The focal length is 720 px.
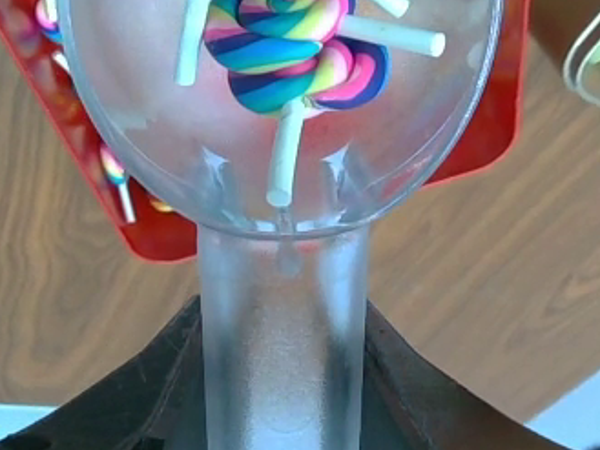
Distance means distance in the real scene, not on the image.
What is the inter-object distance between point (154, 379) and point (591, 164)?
413mm

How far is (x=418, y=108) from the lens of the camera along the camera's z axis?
10.2 cm

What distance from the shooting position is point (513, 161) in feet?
1.407

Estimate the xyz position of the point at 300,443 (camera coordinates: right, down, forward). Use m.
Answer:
(0.000, 0.034, 0.111)

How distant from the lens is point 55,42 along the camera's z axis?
289mm

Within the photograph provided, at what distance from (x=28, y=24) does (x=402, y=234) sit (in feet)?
0.863

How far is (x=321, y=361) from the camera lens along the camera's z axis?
4.34 inches

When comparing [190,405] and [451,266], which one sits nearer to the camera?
[190,405]

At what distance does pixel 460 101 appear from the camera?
10.3cm

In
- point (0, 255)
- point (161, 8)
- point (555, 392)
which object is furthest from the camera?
point (555, 392)

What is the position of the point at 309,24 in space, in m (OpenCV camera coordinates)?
(0.001, -0.026, 0.094)

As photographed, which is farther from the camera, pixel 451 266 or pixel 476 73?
pixel 451 266

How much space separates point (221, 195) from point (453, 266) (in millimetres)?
415

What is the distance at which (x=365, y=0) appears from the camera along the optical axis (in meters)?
0.098

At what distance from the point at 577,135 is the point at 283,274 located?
366mm

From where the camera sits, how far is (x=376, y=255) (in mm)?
467

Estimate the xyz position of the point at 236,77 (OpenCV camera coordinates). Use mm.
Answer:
(-9, -20, 98)

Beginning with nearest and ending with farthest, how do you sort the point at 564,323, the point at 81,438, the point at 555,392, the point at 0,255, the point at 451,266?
the point at 81,438
the point at 0,255
the point at 451,266
the point at 564,323
the point at 555,392

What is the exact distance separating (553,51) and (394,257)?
0.636 ft

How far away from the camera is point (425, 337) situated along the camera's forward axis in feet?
1.857

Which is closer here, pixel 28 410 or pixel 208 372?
pixel 208 372

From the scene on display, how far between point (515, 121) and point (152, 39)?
0.252 meters

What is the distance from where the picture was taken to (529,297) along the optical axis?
22.00 inches
